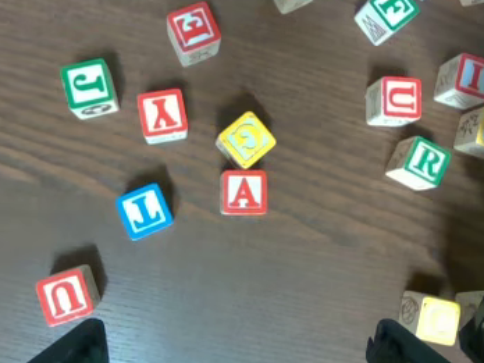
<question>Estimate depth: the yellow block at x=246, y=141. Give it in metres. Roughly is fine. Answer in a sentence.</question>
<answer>The range from the camera to the yellow block at x=246, y=141 is 0.31 m.</answer>
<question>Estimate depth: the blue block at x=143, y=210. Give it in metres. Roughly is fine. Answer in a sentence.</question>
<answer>The range from the camera to the blue block at x=143, y=210 is 0.30 m.</answer>
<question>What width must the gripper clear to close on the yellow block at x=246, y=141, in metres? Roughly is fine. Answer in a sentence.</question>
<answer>The estimated width of the yellow block at x=246, y=141 is 0.03 m.</answer>
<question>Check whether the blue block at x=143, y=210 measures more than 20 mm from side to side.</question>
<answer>yes</answer>
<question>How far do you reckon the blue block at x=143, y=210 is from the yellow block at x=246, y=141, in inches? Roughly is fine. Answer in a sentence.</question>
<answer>As the crow flies, the blue block at x=143, y=210 to the yellow block at x=246, y=141 is 3 in.</answer>
